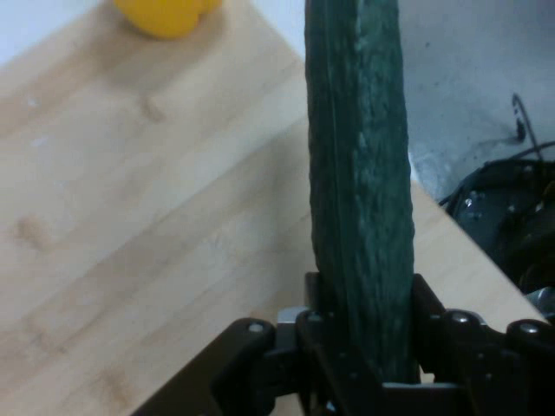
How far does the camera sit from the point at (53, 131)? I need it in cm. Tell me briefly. The distance between the lens and the point at (53, 131) is 28.9 centimeters.
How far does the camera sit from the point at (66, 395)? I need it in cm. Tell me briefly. The distance between the lens and the point at (66, 395) is 24.9 centimeters.
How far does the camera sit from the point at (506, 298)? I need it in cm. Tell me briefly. The distance between the lens and the point at (506, 298) is 27.5 centimeters.
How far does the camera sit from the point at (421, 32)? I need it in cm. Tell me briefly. The distance between the lens and the point at (421, 32) is 103.2 centimeters.
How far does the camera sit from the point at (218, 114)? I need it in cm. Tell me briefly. The distance between the lens and the point at (218, 114) is 29.3 centimeters.
